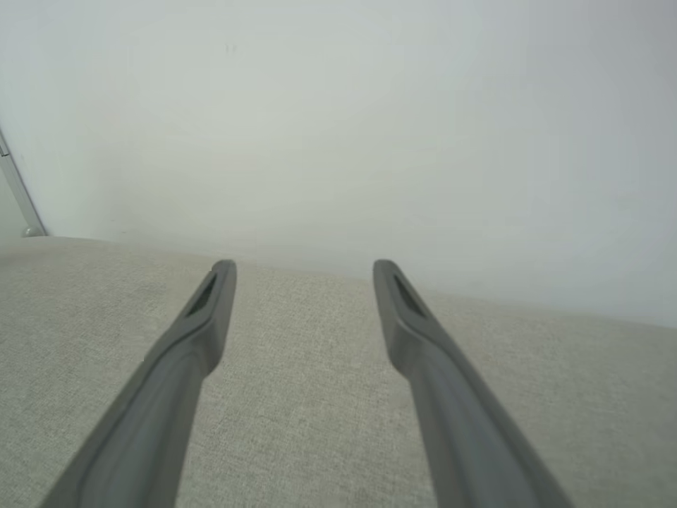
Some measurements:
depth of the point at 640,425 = 0.25 m.
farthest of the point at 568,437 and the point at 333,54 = The point at 333,54.
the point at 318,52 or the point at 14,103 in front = The point at 318,52.
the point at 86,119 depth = 0.63 m.
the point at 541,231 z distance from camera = 0.52 m.
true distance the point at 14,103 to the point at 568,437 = 1.07 m.
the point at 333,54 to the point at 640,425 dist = 0.50 m.
